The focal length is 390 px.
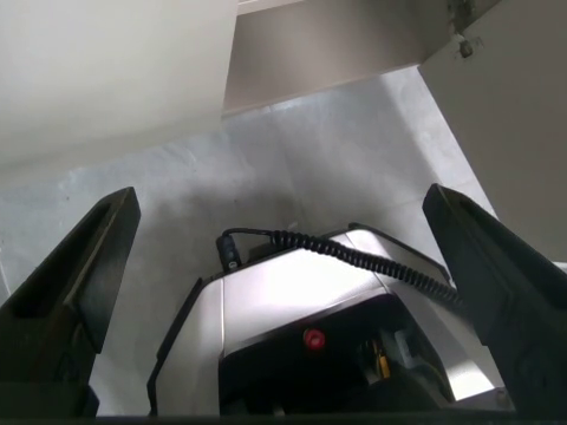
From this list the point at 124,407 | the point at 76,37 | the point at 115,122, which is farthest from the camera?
the point at 124,407

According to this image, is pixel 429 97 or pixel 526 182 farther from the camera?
pixel 429 97

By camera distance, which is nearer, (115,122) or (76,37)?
(76,37)

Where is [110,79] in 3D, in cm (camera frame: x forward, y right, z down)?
(33.9, -15.7, -12.1)

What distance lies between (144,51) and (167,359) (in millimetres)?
366

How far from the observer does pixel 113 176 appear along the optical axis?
2.252 ft

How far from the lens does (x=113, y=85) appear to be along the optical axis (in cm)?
35.5

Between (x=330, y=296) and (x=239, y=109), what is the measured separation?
346 millimetres

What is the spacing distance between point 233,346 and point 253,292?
0.073 metres

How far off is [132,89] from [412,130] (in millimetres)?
619

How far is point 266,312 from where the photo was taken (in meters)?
0.492

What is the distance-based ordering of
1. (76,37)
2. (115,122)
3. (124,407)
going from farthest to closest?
(124,407) > (115,122) > (76,37)

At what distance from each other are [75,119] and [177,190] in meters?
0.319

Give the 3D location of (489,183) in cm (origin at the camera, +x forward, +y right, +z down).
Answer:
(68.7, 35.3, -5.0)

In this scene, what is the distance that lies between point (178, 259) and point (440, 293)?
0.439 m

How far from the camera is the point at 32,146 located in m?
0.433

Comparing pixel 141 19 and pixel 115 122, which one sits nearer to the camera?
pixel 141 19

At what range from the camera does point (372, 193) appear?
796 mm

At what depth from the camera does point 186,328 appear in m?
0.481

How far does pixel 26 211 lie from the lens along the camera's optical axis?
0.646 metres

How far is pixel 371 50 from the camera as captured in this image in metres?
0.691

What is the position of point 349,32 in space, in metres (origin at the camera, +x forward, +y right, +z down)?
(0.683, 0.113, -0.314)

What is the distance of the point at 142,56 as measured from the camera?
0.321 metres
